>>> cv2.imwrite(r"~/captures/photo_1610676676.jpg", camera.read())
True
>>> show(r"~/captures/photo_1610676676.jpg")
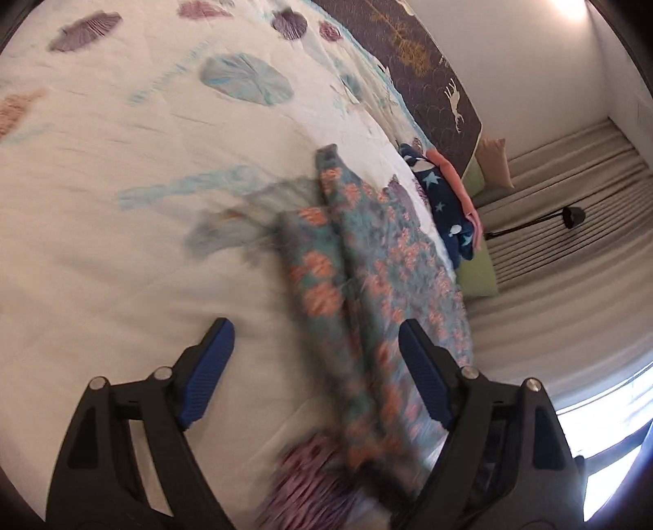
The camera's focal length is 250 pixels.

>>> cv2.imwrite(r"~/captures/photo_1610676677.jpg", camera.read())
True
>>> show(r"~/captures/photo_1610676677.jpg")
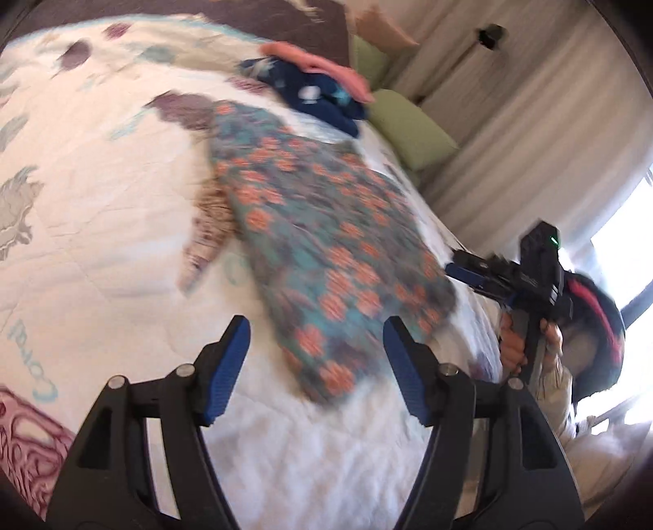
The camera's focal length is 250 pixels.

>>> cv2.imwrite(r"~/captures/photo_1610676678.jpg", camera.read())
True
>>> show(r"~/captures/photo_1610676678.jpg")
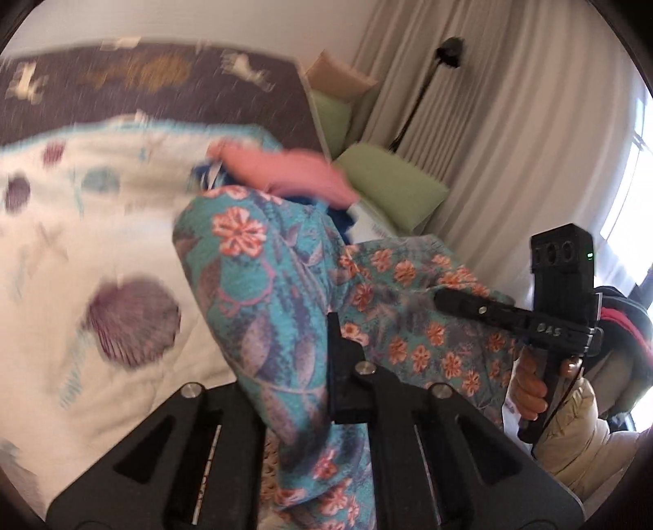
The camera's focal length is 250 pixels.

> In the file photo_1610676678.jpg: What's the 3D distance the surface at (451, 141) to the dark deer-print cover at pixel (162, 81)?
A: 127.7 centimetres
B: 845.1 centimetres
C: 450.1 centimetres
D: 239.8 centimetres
A
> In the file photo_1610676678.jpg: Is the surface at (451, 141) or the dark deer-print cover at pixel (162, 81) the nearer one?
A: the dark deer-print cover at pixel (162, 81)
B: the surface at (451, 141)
A
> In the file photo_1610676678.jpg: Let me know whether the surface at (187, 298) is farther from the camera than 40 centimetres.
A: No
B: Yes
A
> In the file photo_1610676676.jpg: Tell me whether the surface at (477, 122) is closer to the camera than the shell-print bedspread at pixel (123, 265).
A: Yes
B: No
B
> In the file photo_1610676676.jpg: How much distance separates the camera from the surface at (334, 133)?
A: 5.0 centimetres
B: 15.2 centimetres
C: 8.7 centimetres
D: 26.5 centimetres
D
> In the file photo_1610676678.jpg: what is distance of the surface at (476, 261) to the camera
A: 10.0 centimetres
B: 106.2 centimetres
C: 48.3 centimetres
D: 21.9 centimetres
B
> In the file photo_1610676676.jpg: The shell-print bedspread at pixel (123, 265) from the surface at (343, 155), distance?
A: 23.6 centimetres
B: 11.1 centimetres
A
